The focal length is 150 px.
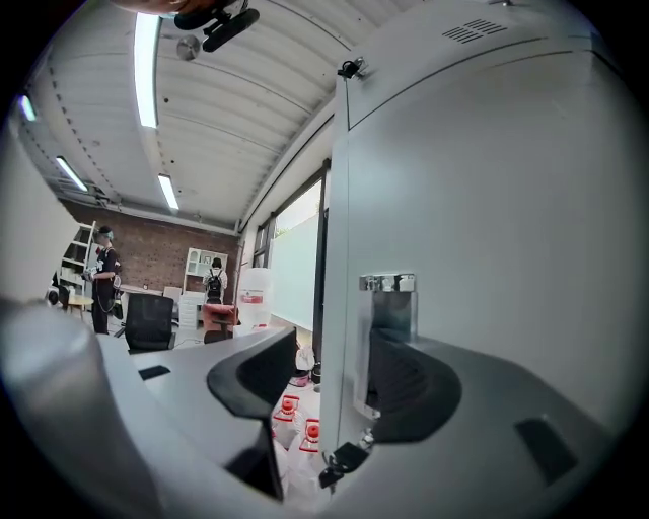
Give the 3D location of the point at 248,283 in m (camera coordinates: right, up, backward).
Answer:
(-0.612, -0.208, -1.099)

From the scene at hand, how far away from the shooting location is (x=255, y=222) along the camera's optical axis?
3444 millimetres

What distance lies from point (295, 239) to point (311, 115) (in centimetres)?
149.1

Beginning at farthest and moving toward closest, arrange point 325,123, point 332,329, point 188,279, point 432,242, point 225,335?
point 188,279 → point 225,335 → point 325,123 → point 332,329 → point 432,242

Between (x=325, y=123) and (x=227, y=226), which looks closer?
(x=325, y=123)

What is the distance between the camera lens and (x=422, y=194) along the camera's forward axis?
0.267 feet

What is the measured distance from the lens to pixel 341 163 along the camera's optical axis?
0.507 feet

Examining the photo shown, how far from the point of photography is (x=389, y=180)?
0.334 feet

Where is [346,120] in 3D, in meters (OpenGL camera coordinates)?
(0.023, 0.177, -0.160)

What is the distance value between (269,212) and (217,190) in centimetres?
114.2

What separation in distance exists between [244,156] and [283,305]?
2192 millimetres

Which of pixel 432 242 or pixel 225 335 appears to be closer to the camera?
pixel 432 242

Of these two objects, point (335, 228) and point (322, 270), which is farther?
point (322, 270)

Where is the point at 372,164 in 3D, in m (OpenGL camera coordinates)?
(0.038, 0.078, -0.117)

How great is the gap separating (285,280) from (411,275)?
2.12 meters

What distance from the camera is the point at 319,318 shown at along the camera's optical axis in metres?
1.22

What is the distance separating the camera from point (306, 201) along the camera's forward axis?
2028 mm

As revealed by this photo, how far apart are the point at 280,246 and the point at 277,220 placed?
727mm

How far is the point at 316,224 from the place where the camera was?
1.67 meters

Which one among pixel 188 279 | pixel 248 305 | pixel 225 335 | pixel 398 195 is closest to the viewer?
pixel 398 195

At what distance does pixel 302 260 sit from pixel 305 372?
1161mm

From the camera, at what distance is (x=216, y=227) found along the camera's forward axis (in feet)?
11.34

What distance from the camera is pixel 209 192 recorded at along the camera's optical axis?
2.50 meters
